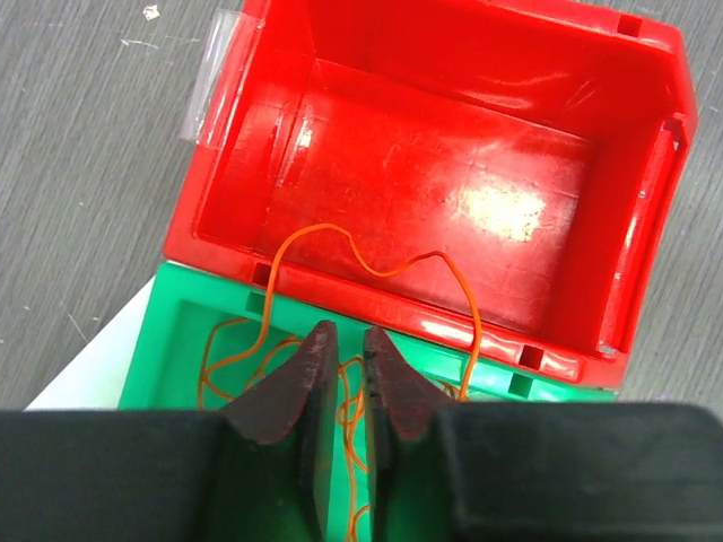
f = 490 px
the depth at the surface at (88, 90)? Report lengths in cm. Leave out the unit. 23.8
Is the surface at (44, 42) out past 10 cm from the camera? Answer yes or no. Yes
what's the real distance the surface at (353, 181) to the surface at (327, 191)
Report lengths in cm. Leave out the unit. 1.3
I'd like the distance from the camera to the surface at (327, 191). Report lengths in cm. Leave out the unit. 23.5
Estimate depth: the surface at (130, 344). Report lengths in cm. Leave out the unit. 21.1
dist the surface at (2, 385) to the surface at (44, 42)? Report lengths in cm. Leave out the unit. 17.2
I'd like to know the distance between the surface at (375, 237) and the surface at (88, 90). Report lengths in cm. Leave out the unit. 15.9
